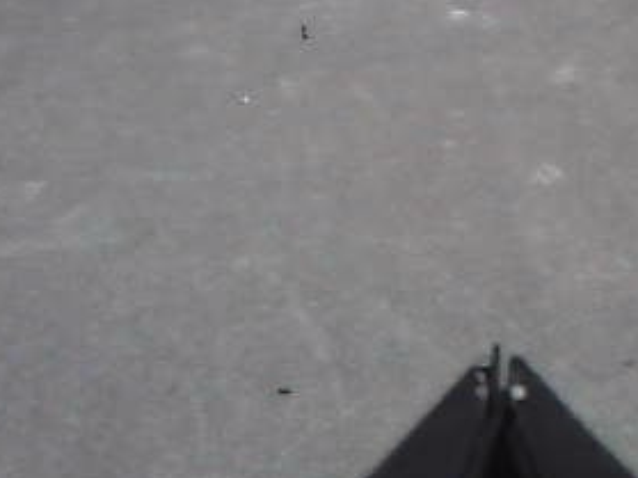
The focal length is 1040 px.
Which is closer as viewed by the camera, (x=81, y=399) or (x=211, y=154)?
(x=81, y=399)

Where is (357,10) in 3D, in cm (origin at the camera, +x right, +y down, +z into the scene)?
(1.9, -11.8, 53.3)

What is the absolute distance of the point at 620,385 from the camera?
29.2 cm

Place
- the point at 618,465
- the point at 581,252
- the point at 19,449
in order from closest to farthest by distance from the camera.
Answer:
the point at 618,465 < the point at 19,449 < the point at 581,252

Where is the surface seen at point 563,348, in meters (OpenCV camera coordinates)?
(0.073, 0.034, 0.309)

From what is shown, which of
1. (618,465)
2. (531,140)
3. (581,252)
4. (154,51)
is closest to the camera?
(618,465)

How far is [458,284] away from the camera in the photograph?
340 millimetres

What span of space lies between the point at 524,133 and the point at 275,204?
0.107 metres

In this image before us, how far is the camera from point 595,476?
0.096 meters

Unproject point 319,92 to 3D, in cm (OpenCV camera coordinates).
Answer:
(0.0, -6.5, 46.1)

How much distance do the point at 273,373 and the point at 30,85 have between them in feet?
0.768

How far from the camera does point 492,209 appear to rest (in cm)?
37.3

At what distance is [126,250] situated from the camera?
377mm

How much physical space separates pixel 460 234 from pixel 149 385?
0.379ft

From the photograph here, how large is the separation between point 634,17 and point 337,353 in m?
0.279

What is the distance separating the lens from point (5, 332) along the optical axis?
34.7 centimetres

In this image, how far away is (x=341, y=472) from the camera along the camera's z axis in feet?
0.923

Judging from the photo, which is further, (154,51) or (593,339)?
(154,51)

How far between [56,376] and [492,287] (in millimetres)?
134

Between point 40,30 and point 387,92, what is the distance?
18.8 cm

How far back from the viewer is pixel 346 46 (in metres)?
0.500

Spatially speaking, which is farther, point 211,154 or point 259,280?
point 211,154

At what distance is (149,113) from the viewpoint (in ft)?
1.509
